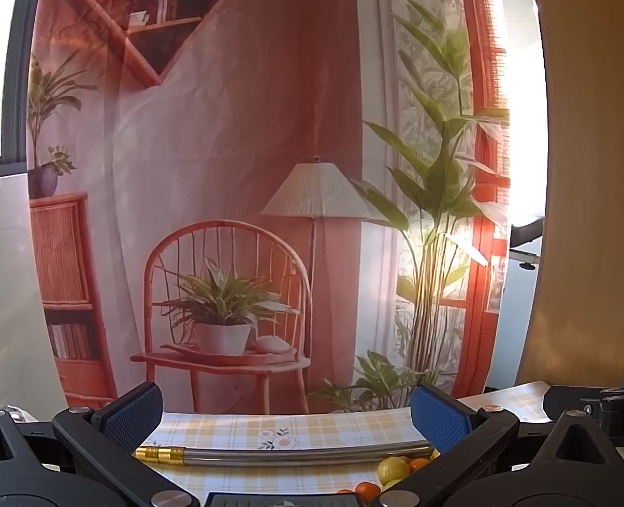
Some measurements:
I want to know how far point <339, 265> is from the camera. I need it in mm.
Its depth is about 894 mm.
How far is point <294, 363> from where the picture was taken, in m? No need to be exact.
Point <294, 363> sits about 0.94 m away.
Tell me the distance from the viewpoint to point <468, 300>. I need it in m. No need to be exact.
The camera is 0.92 m from point <468, 300>.
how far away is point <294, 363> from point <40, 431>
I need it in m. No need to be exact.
0.90 m or so.
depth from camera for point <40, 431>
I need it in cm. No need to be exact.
The depth is 7 cm.
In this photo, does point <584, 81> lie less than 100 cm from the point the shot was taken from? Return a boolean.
true
